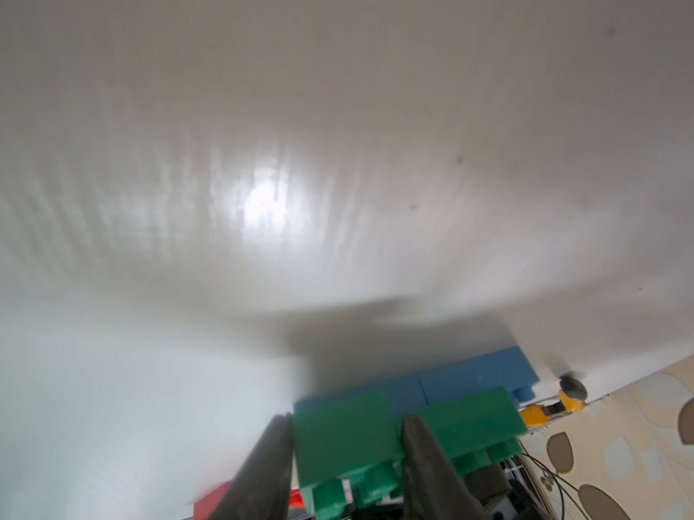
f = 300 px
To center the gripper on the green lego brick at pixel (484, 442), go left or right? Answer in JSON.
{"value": "right"}

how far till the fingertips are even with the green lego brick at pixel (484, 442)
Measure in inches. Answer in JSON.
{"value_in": 0.3}

